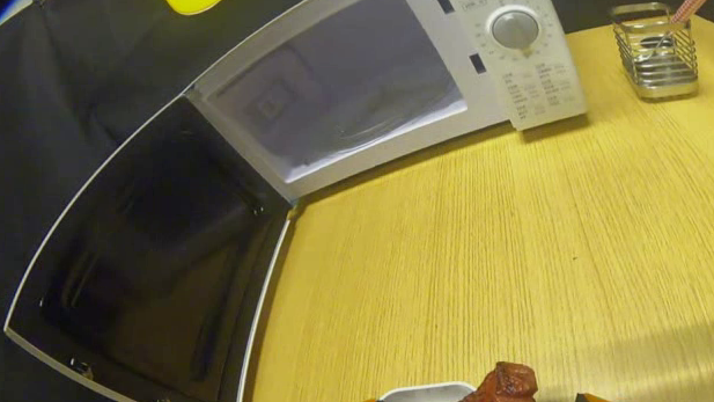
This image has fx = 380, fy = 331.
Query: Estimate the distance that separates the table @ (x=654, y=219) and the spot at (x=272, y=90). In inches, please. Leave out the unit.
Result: 15.5
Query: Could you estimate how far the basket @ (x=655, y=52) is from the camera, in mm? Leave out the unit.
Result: 259
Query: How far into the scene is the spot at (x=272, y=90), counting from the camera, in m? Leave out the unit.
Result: 0.404
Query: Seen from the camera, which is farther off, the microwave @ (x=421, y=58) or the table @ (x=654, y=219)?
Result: microwave
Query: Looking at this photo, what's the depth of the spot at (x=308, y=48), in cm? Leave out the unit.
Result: 35.0
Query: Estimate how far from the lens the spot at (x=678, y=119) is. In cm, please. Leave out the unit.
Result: 24.9
